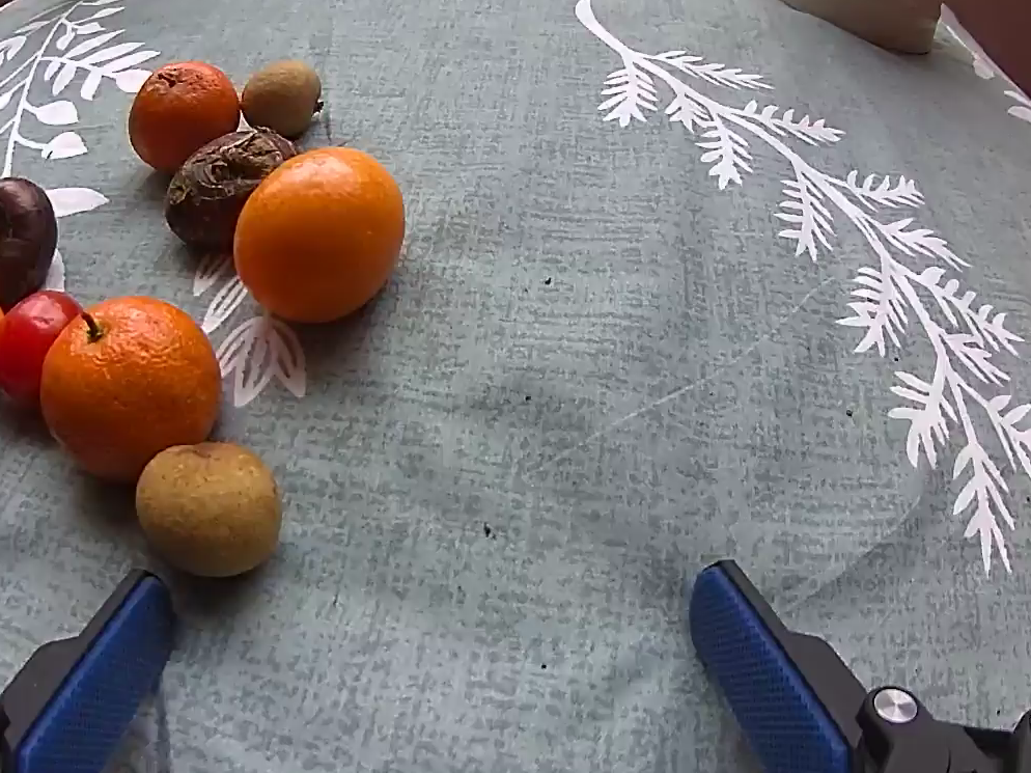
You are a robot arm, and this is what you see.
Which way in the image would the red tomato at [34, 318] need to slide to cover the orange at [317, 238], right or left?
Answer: right
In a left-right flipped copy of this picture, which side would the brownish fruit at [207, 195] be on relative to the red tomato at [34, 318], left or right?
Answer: left
